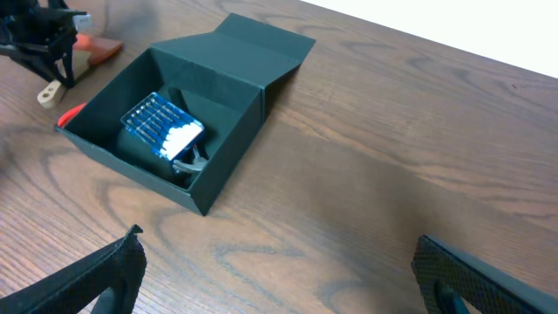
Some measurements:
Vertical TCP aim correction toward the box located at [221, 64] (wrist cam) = up
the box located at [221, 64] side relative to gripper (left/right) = left
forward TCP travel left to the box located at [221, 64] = 15.0 inches
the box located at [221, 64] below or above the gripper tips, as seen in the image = above
